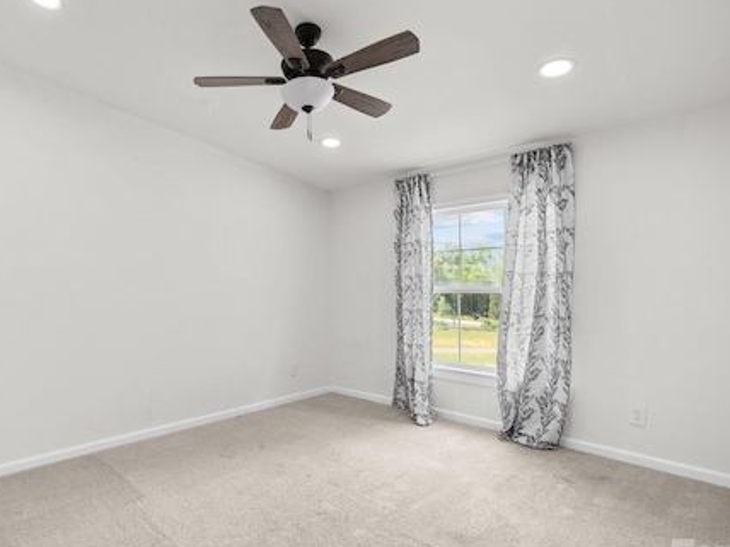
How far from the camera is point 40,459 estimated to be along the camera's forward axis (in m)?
2.57

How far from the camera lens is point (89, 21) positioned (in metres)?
2.09

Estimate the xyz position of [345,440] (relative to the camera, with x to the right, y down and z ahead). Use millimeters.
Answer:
(-178, 1292, 3412)

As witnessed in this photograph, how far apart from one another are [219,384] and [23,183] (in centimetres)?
216

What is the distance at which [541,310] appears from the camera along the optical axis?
11.6 ft

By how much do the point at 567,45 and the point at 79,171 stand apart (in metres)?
3.03

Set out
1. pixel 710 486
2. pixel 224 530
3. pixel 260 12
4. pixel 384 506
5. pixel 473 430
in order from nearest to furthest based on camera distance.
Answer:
pixel 260 12
pixel 224 530
pixel 384 506
pixel 710 486
pixel 473 430

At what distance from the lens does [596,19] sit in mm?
2164

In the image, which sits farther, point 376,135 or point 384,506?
point 376,135

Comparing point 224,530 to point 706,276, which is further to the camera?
point 706,276

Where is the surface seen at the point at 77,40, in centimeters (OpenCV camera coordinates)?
(-160, -129, 224)

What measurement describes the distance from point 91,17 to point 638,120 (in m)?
3.41

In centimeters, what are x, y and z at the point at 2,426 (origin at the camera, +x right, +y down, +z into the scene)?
(-224, 95, 242)

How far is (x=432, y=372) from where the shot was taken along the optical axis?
4.18 metres

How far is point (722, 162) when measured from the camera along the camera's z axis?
3032mm

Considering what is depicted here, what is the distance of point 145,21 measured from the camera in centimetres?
210

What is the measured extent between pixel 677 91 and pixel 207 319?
3566 millimetres

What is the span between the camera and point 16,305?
8.19ft

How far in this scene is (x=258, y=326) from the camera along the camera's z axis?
4.15 metres

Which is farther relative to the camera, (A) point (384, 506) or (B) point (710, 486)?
(B) point (710, 486)

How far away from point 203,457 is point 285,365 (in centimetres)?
160

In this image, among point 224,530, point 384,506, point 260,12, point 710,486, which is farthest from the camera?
point 710,486

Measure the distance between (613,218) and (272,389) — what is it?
317cm
